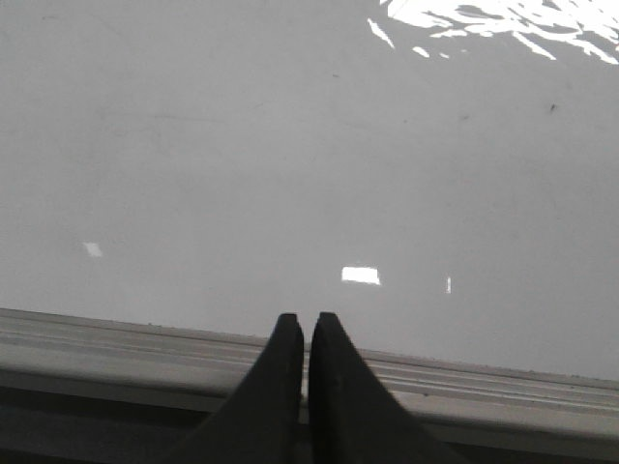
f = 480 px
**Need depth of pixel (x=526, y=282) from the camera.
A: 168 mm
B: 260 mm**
A

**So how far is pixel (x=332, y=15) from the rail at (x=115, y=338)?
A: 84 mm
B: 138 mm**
B

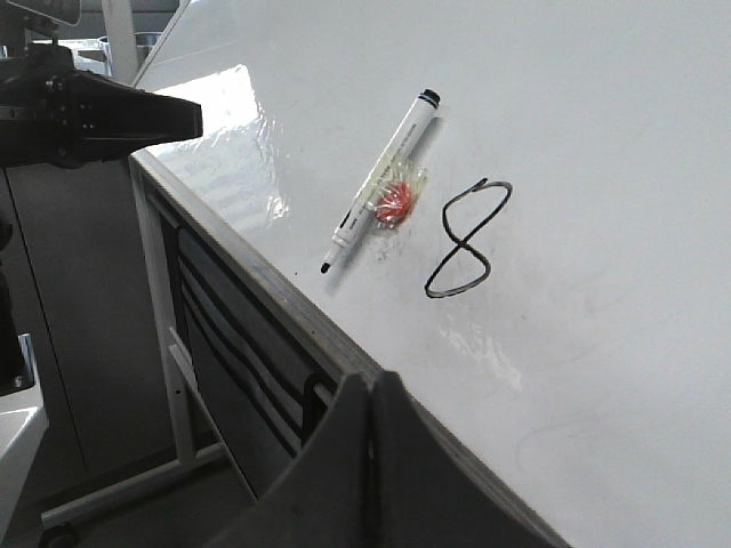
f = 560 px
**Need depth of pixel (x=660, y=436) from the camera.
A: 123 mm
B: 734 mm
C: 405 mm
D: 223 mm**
D

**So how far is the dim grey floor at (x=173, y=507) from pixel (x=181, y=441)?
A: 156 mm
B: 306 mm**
A

